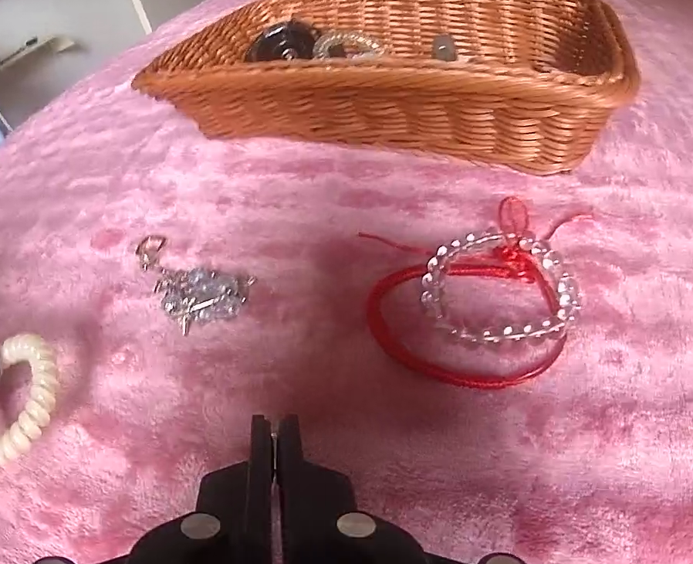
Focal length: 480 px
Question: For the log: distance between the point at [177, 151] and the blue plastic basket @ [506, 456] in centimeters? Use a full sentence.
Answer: I can't spot any blue plastic basket.

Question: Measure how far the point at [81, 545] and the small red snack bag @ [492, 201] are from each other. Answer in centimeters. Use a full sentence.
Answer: The camera can't see the small red snack bag from here.

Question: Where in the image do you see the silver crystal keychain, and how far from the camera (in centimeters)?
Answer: [197, 291], 19.2 cm

